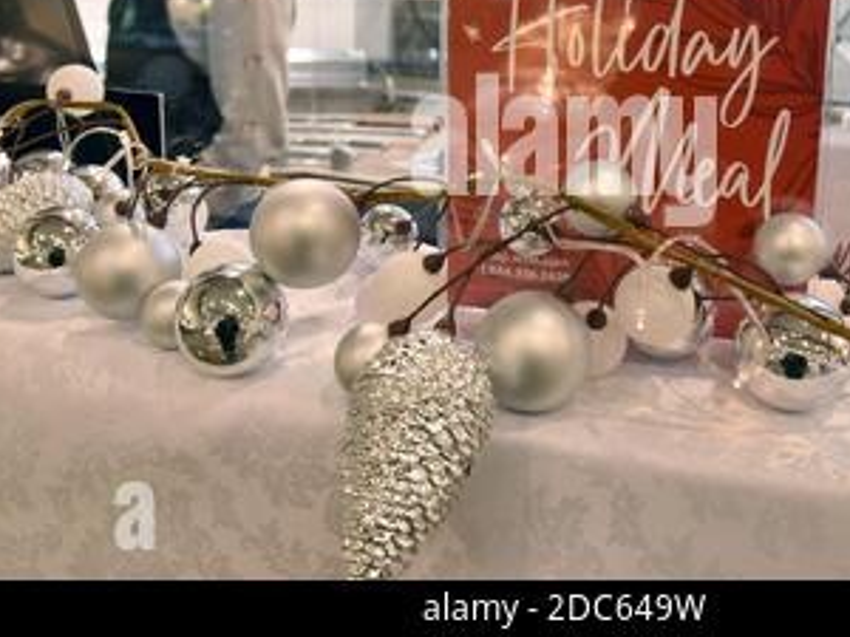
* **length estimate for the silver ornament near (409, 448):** 13.1 cm
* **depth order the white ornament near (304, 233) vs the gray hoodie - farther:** the gray hoodie
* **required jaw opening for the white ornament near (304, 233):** 6.3 cm
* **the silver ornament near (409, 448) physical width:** 6.6 cm
